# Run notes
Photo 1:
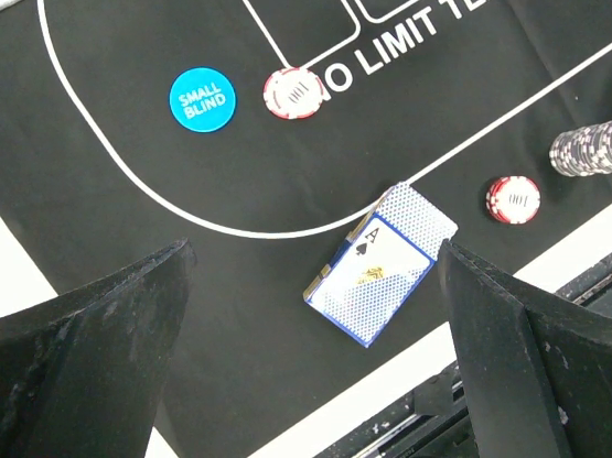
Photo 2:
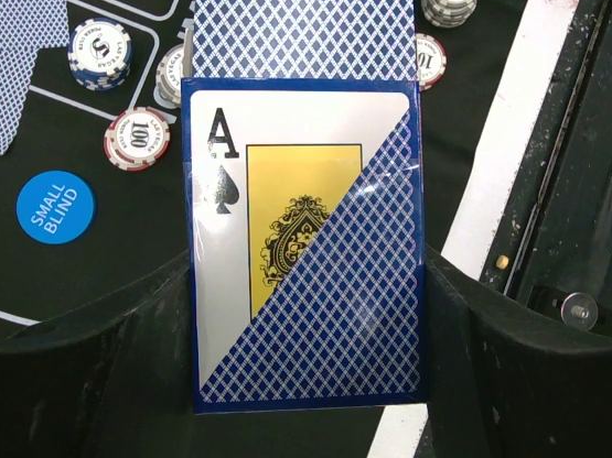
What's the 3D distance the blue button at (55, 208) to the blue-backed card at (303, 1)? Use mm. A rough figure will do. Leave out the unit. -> 259
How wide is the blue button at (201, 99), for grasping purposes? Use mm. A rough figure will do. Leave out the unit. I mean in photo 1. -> 52
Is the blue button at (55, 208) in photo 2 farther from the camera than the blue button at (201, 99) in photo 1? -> No
